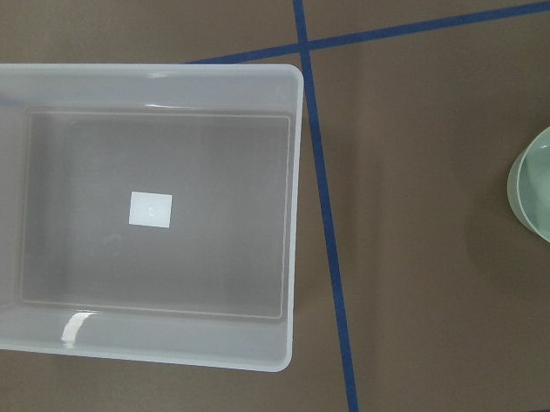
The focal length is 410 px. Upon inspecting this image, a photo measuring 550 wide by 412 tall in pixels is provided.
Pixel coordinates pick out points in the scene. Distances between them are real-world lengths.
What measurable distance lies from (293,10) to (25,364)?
1.568ft

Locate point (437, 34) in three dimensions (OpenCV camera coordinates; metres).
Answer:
(0.163, -0.173, 0.408)

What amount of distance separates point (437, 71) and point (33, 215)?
1.486 feet

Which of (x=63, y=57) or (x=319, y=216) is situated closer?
(x=319, y=216)

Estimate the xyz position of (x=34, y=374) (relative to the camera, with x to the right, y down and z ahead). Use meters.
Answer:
(-0.262, 0.184, 0.439)

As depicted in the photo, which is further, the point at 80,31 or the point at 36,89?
the point at 80,31

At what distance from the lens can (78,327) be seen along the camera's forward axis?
0.399 meters

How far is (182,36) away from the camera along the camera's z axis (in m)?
0.435

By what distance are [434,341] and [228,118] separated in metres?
0.307

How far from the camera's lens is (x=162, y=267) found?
42.9 cm

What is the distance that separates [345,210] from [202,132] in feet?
0.558

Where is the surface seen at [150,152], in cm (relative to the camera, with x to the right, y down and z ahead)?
(-13.3, -5.7, 43.3)

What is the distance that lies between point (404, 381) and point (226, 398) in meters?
0.181

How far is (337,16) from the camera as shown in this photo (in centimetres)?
41.9

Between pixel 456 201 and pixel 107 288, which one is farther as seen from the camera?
pixel 107 288

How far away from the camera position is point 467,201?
401 mm

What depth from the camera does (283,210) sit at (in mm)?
418

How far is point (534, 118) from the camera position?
1.302 feet

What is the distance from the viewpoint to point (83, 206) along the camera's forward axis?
43.7cm

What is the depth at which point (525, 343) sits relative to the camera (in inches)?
15.39

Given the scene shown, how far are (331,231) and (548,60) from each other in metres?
0.272
